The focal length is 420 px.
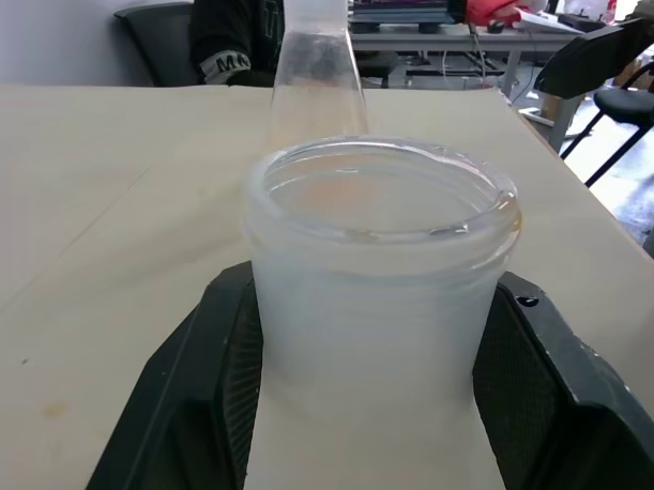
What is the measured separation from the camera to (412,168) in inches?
3.77

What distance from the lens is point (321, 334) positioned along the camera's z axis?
0.238ft

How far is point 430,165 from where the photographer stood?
94 mm

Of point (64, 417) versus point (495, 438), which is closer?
point (495, 438)

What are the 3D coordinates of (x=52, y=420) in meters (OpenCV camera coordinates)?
(-0.120, 0.078, 0.184)

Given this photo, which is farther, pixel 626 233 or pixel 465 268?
pixel 626 233

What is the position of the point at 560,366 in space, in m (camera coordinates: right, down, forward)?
(0.034, 0.018, 0.060)

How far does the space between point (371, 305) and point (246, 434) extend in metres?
0.030

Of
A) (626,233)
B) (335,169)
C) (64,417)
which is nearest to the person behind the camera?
(335,169)

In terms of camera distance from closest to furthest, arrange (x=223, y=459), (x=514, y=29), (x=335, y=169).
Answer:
(x=223, y=459) → (x=335, y=169) → (x=514, y=29)

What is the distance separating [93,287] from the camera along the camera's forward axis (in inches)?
10.32

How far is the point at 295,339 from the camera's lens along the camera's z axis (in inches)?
2.97

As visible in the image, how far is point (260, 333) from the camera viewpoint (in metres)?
0.081

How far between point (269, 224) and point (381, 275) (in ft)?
0.070

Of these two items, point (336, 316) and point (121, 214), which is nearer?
point (336, 316)

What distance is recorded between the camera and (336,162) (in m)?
0.097

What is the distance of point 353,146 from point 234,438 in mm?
66

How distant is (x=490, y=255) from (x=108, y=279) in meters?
0.258

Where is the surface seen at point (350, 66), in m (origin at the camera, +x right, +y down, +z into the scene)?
(0.014, -0.110, 0.260)

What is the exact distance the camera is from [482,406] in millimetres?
78

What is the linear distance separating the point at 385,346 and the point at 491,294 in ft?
0.069

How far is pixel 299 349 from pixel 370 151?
4.9 centimetres

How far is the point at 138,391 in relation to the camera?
6.1cm
